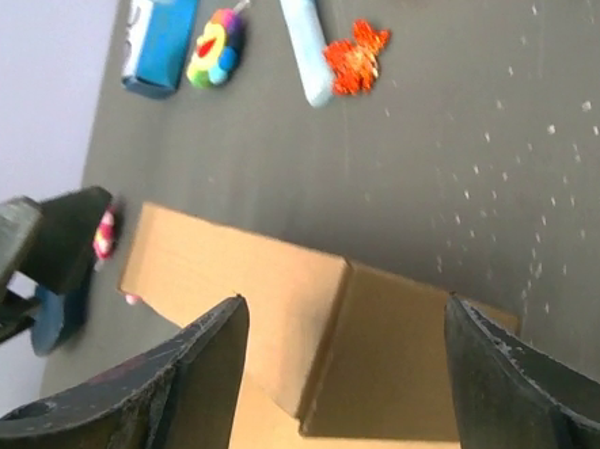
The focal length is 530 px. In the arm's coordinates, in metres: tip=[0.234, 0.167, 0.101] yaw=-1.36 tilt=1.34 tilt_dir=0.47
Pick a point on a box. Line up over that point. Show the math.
Box: pixel (346, 335)
Going straight down, the gripper lands at: (359, 309)
Error right in the image ≈ -0.005 m
Error up in the image ≈ -0.006 m
Image right, in the arm's axes = (cos(yaw), sin(yaw)) = (cos(-1.36), sin(-1.36)) = (0.209, -0.978)
Image up, in the arm's axes = (-sin(yaw), cos(yaw)) = (0.978, 0.209)
Move = error right * image right + error up * image up = -0.005 * (0.209, -0.978) + (-0.006) * (0.978, 0.209) = (-0.007, 0.004) m
New position = tip + move = (0.234, 0.167) + (-0.007, 0.004) = (0.227, 0.171) m
Length of the move = sqrt((-0.007)^2 + 0.004^2) = 0.008 m
Lined up before moving (within 0.02 m)? 0.008 < 0.02, so yes
